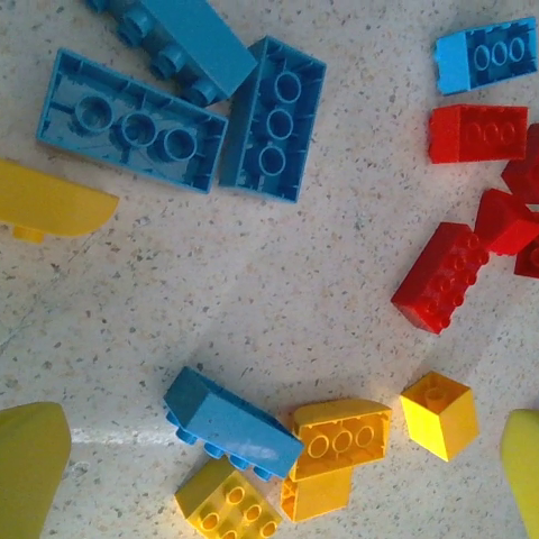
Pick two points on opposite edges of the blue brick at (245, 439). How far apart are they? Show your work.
Physical span ≈ 7.0 cm
Endpoints: (167, 392), (292, 468)
Span in the image = √((292 − 167)² + (468 − 392)²) = 146 px
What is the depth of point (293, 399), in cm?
24.5
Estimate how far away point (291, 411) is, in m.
0.245
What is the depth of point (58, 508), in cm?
19.1
